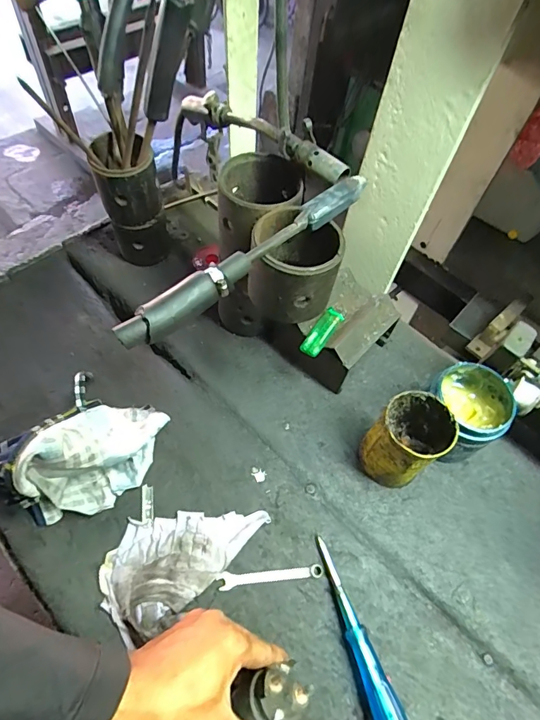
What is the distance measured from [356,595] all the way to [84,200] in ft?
8.132

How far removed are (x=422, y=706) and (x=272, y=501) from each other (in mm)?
239

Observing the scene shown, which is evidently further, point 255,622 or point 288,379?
point 288,379

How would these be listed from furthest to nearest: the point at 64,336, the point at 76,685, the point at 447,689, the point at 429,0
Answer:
1. the point at 64,336
2. the point at 429,0
3. the point at 447,689
4. the point at 76,685

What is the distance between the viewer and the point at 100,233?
0.696 meters

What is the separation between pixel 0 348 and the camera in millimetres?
598

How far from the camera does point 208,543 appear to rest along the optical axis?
460 millimetres

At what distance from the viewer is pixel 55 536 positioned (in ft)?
1.559

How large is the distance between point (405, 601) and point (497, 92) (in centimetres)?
82.1

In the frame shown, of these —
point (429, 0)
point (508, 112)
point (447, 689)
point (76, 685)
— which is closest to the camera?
point (76, 685)

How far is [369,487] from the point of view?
1.701 ft

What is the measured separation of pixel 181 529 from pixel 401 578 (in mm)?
250

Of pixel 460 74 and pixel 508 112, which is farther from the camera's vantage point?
pixel 508 112

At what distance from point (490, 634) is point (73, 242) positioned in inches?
29.67

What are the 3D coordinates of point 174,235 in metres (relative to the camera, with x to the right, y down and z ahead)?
(-0.155, -0.201, 0.691)

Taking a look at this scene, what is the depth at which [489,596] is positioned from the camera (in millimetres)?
465

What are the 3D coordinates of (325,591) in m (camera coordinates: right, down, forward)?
(0.059, 0.248, 0.458)

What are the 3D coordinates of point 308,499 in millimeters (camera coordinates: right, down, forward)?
(46, 165, 507)

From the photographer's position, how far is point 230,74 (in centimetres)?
50.8

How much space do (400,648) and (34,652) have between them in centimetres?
34.2

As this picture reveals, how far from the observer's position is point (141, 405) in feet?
1.803

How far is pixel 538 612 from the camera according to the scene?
462 mm

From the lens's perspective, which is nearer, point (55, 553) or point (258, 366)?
point (55, 553)
